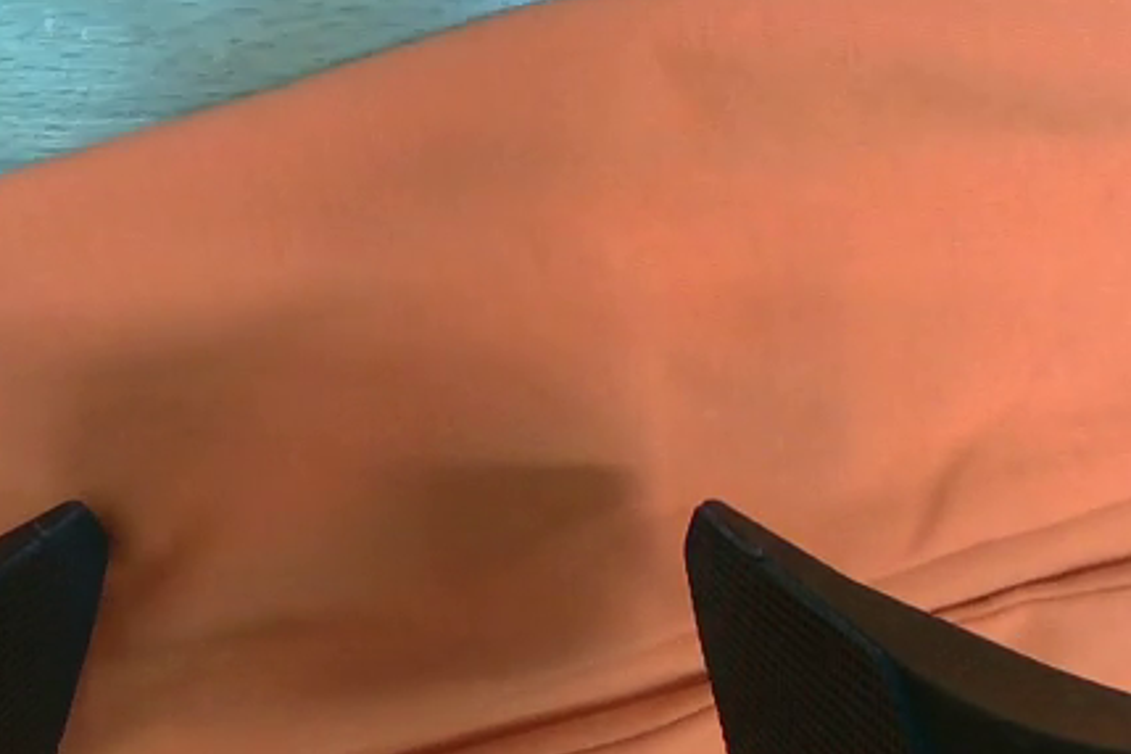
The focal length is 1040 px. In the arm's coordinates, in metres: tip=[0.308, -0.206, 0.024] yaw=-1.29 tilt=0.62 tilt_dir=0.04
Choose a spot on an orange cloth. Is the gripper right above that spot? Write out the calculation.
Orange cloth: pixel (850, 225)
Going straight down, the gripper lands at: (380, 506)
Gap right in the image ≈ 0.072 m
Gap up in the image ≈ 0.042 m
Image right, in the arm's axes = (cos(yaw), sin(yaw)) = (cos(-1.29), sin(-1.29)) = (0.277, -0.961)
Image up, in the arm's axes = (-sin(yaw), cos(yaw)) = (0.961, 0.277)
Move = gap right * image right + gap up * image up = 0.072 * (0.277, -0.961) + 0.042 * (0.961, 0.277) = (0.060, -0.058) m
Target = tip + move = (0.308, -0.206) + (0.060, -0.058) = (0.368, -0.264) m
Distance to move = sqrt(0.060^2 + (-0.058)^2) = 0.083 m
Lined up (within 0.02 m)? 0.083 >= 0.02, so no
